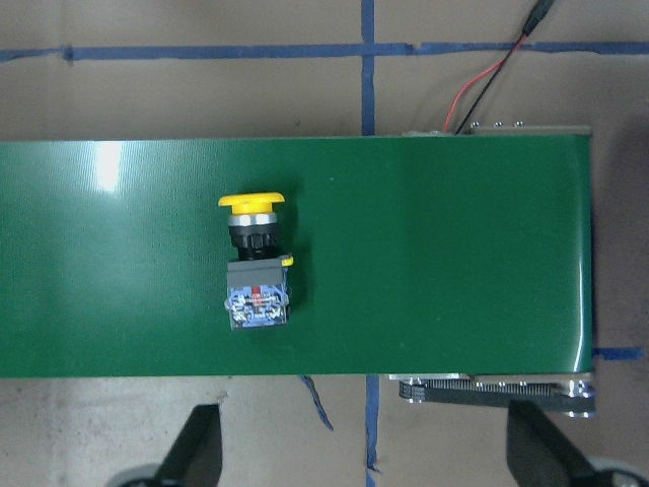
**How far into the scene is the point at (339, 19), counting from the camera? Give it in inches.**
14.5in.

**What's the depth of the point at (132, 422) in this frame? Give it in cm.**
37.3cm.

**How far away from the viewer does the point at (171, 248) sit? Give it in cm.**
30.1cm.

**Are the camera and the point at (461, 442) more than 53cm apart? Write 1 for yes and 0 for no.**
0

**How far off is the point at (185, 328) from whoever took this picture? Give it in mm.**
302mm.

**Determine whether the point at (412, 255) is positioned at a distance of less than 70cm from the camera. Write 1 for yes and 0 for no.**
1

